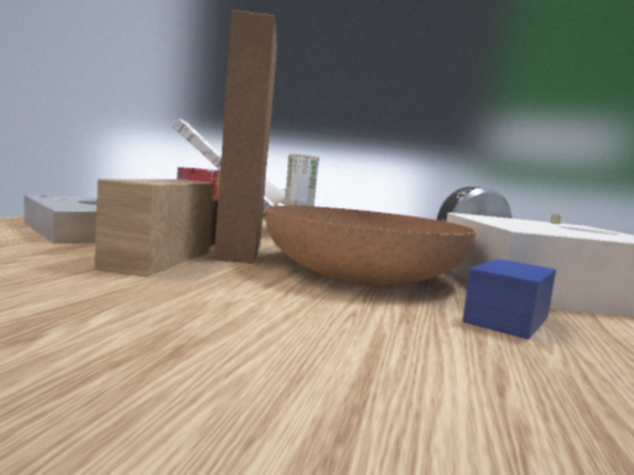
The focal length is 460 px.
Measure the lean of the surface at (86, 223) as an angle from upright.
0°
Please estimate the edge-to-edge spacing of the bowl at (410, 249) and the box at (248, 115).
0.6 centimetres
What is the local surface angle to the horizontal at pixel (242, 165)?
90°
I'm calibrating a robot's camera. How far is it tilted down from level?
8°
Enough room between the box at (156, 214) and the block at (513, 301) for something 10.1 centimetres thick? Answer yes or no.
Yes
